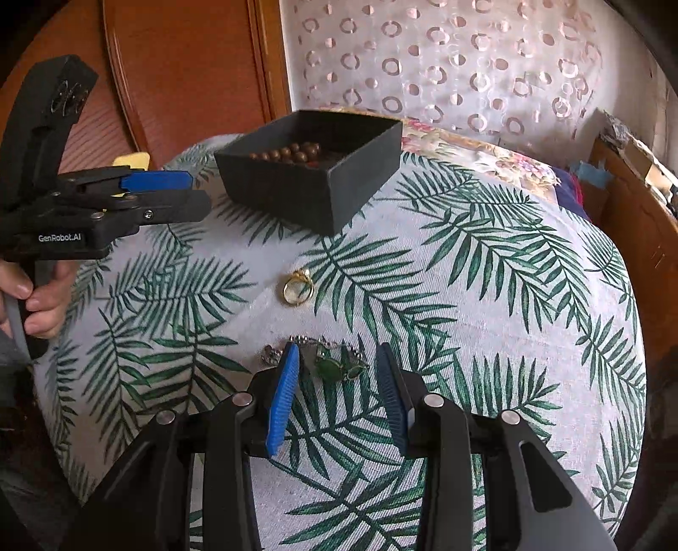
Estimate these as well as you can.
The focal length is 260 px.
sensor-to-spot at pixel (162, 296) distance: 17.1 cm
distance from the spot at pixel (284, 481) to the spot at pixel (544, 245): 25.6 cm
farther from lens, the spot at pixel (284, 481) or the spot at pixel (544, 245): the spot at pixel (544, 245)
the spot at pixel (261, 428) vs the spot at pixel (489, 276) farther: the spot at pixel (489, 276)
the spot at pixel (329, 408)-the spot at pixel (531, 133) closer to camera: the spot at pixel (329, 408)
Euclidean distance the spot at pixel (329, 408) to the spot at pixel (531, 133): 208.4 cm
